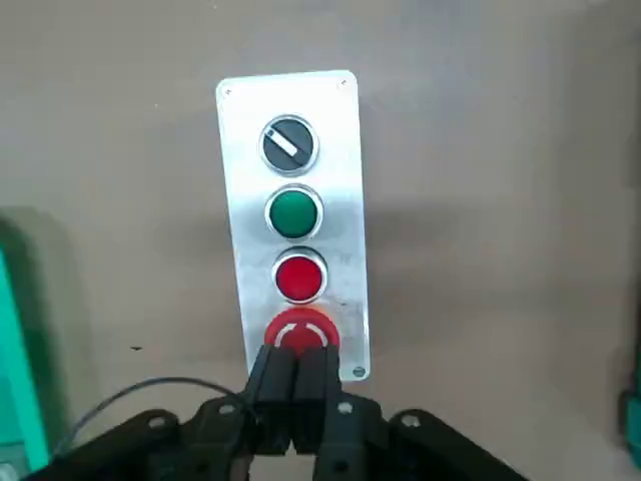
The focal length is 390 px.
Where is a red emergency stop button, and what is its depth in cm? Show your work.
Pixel: (301, 328)
Edge pixels: (265, 331), (337, 331)
Apparent size = 337 − 265 = 72 px
Real size ≈ 3.6 cm
Distance = focal length × real size / apparent size = 390 × 3.6 / 72 = 19.5 cm
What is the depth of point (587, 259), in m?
0.27
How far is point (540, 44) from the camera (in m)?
0.25
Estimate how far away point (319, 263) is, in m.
0.20
